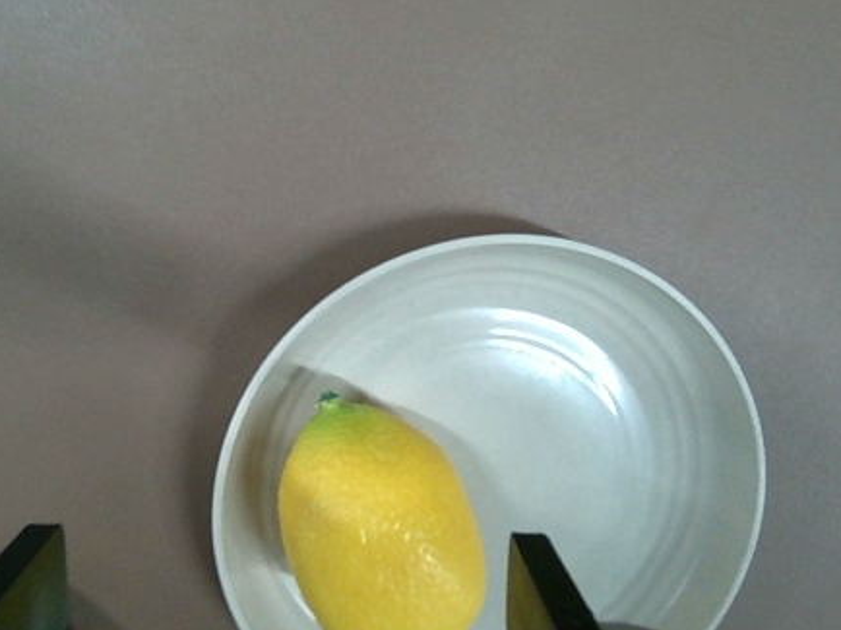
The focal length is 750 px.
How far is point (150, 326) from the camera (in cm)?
26.7
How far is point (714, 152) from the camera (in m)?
0.27
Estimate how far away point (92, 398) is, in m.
0.27
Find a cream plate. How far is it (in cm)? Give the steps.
Pixel: (590, 409)
Edge pixels: (223, 585), (742, 376)
Span in pixels = √((742 − 223)² + (585 − 376)²) = 560 px
Actual span ≈ 19.4 cm
Depth = focal length × actual span / span in pixels = 750 × 19.4 / 560 = 26.0 cm
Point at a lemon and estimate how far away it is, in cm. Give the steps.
Pixel: (382, 547)
Edge pixels: (290, 561), (464, 491)
Span in pixels = √((464 − 290)² + (561 − 491)²) = 188 px
Actual span ≈ 6.0 cm
Depth = focal length × actual span / span in pixels = 750 × 6.0 / 188 = 23.9 cm
